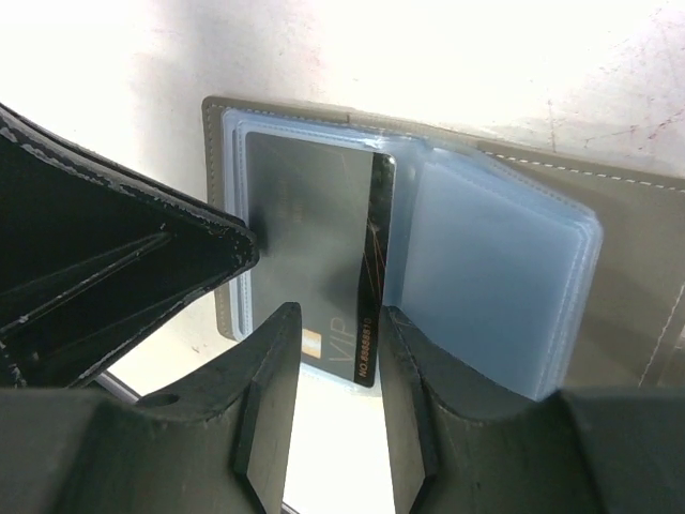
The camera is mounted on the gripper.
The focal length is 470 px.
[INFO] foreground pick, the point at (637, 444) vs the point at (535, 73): The point at (637, 444)
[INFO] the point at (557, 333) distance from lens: 10.1 centimetres
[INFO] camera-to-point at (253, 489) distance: 7.2 centimetres
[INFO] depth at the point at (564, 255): 9.6 centimetres
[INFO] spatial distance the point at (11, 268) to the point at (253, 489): 8.0 centimetres
